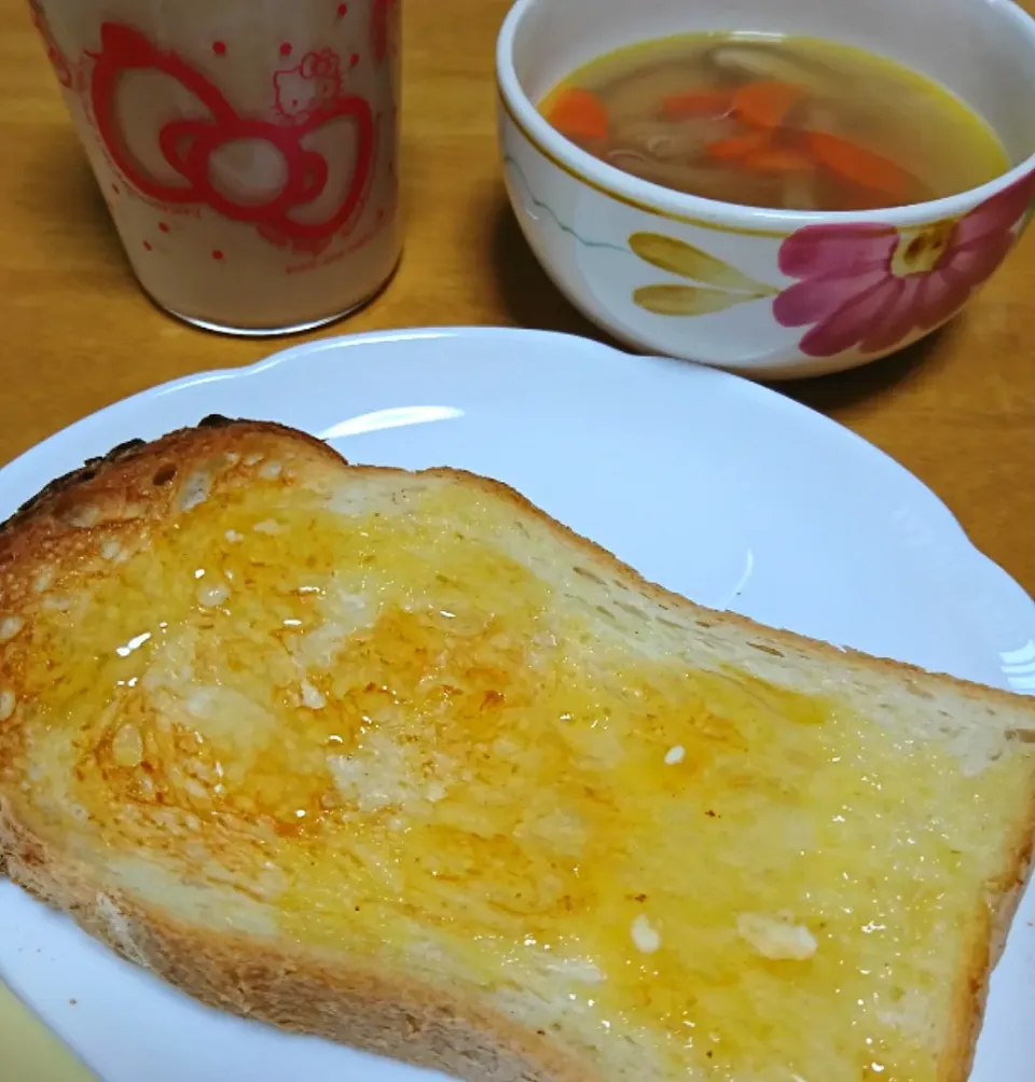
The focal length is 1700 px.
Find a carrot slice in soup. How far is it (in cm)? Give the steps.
Location: (859, 165)
Opposite edges: (808, 138), (909, 191)
Span in the image = sqrt((909 - 808)^2 + (191 - 138)^2) = 114 px
Physical span ≈ 2.4 cm
Distance = focal length * physical span / span in the image = 1700 * 2.4 / 114 = 35.8 cm
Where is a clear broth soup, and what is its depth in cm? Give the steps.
Location: (777, 124)
Opposite edges: (543, 98), (1005, 151)
Span in the image = sqrt((1005 - 543)^2 + (151 - 98)^2) = 465 px
Physical span ≈ 10.1 cm
Distance = focal length * physical span / span in the image = 1700 * 10.1 / 465 = 36.9 cm
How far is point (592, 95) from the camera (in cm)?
37.3
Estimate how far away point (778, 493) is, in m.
0.346
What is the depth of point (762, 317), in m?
0.340
